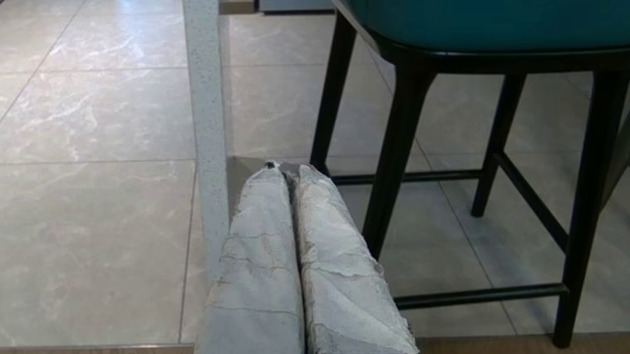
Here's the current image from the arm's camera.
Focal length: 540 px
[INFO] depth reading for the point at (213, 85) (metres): 0.69
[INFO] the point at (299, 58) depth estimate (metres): 2.05
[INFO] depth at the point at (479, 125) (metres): 1.70
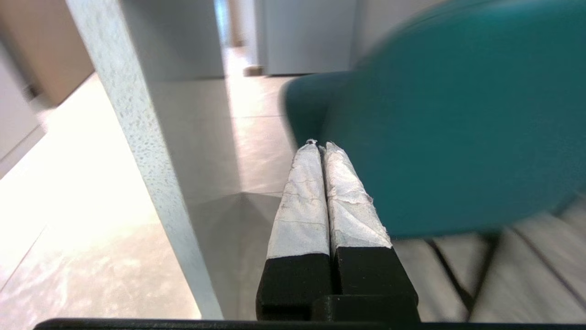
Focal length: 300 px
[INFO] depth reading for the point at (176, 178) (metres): 0.37
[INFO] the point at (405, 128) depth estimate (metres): 0.27
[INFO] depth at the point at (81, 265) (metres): 0.99
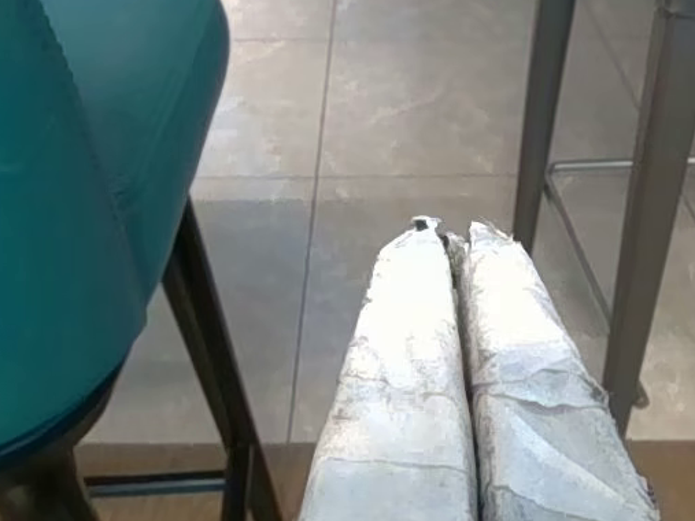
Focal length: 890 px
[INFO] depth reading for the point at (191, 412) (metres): 1.13
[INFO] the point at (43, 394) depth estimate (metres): 0.33
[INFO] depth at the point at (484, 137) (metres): 1.69
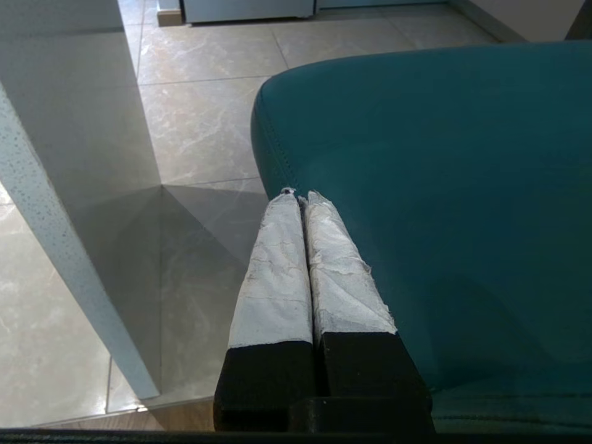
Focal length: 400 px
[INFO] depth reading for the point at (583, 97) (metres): 0.35
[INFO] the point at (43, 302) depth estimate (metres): 0.88
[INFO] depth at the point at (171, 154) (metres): 1.28
